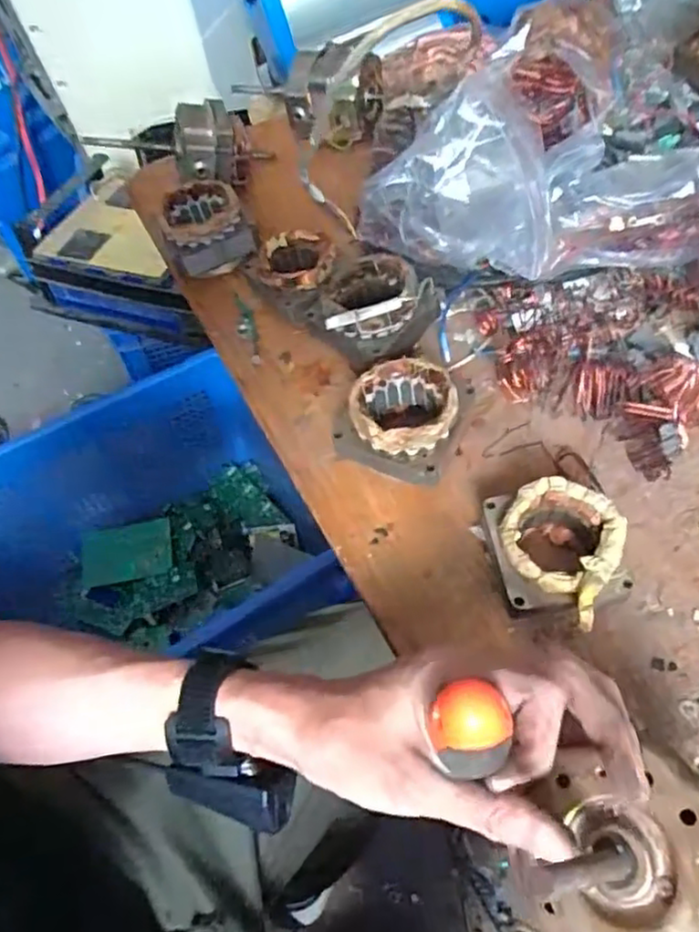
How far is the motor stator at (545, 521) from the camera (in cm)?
39.7
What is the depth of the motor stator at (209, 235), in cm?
60.4
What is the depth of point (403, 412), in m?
0.433
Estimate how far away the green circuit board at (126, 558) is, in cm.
110.2
